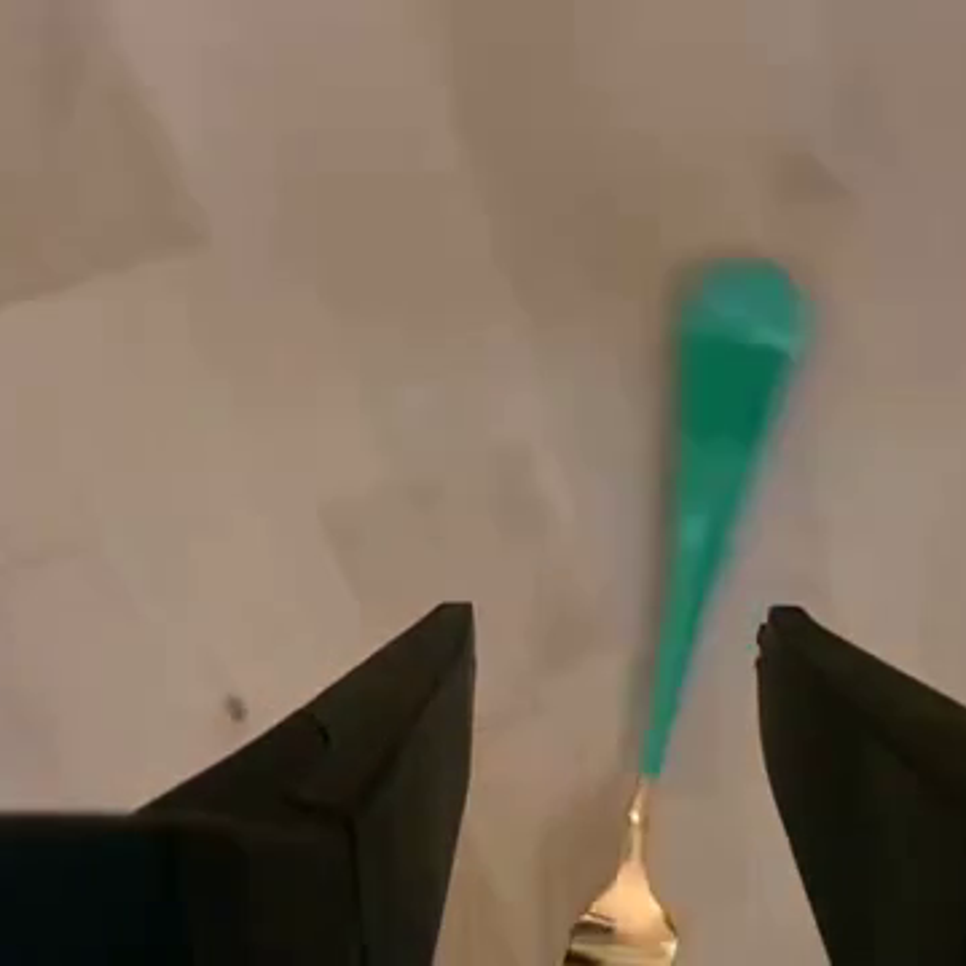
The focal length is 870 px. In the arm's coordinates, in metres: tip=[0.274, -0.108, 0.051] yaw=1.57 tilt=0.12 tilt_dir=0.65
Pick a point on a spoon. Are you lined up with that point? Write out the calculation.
Spoon: at (707, 511)
Where the gripper would land: (571, 454)
Error right in the image ≈ 0.026 m
Error up in the image ≈ -0.011 m
Image right, in the arm's axes = (cos(yaw), sin(yaw)) = (cos(1.57), sin(1.57)) = (0.001, 1.000)
Image up, in the arm's axes = (-sin(yaw), cos(yaw)) = (-1.000, 0.001)
Move = error right × image right + error up × image up = 0.026 × (0.001, 1.000) + (-0.011) × (-1.000, 0.001) = (0.011, 0.026) m
New position = tip + move = (0.274, -0.108) + (0.011, 0.026) = (0.285, -0.082) m
Distance to move = √(0.011² + 0.026²) = 0.028 m
Lined up (within 0.02 m)? 0.028 ≥ 0.02, so no
